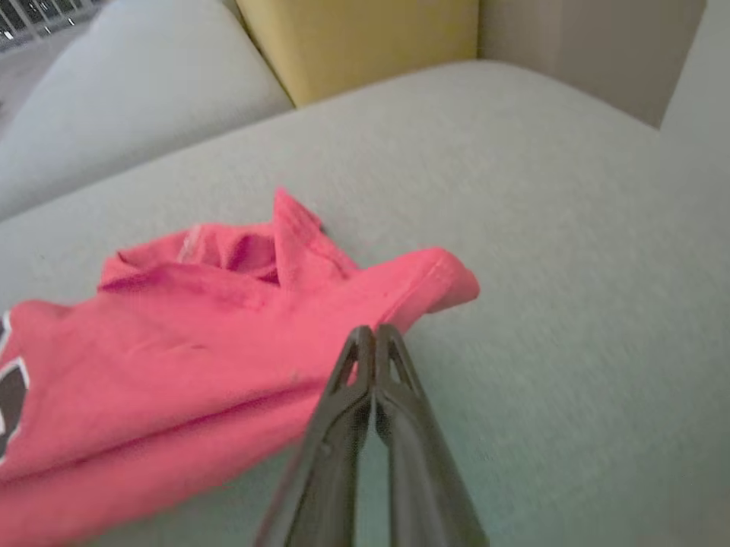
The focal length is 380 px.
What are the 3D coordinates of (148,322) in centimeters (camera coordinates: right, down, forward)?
(-11.2, 2.6, 19.3)

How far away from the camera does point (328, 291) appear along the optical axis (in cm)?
19.6

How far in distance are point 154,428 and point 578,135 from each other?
380mm

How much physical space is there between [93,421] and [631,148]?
40.4 cm

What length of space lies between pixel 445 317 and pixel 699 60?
2.076 feet

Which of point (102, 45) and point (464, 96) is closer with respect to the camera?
point (464, 96)

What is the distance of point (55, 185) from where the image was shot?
56.9 cm

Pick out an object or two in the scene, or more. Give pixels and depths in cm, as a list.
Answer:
- red cloth [147, 365]: 16.5 cm

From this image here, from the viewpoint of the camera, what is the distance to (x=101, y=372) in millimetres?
165

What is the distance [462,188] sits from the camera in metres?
0.308

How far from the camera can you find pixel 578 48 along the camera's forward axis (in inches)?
19.60

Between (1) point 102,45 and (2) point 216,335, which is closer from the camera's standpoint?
(2) point 216,335

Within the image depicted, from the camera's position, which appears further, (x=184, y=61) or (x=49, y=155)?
(x=184, y=61)

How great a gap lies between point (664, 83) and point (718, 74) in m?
0.069

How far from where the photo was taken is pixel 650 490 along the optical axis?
6.10 inches

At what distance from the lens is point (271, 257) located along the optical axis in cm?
24.6

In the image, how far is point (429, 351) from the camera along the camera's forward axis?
0.706 feet

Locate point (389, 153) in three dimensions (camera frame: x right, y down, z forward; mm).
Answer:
(23, -111, 361)
